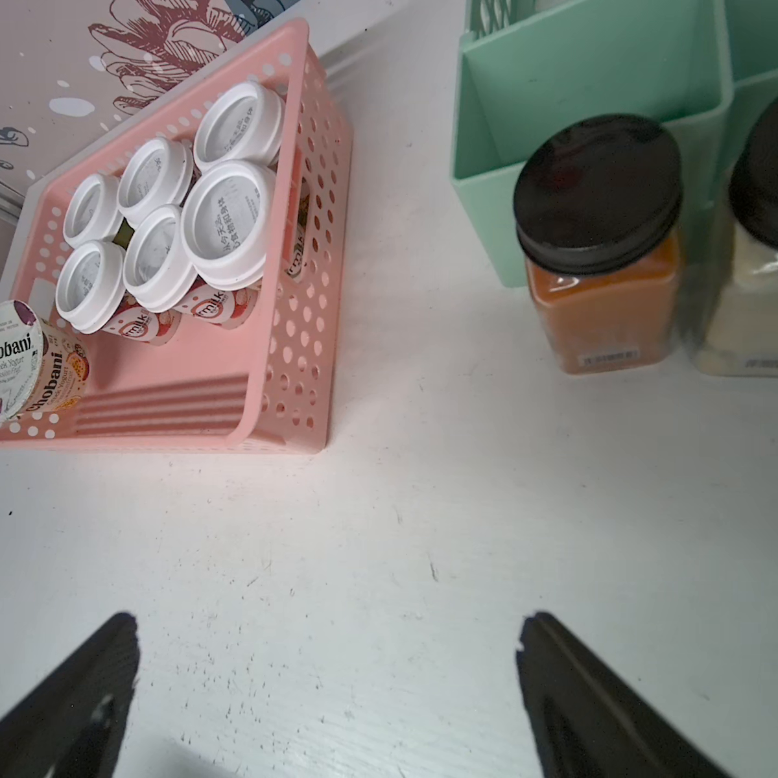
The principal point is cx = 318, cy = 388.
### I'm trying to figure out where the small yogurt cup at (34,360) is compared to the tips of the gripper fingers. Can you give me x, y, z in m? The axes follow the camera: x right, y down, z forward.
(-0.243, -0.070, 0.267)

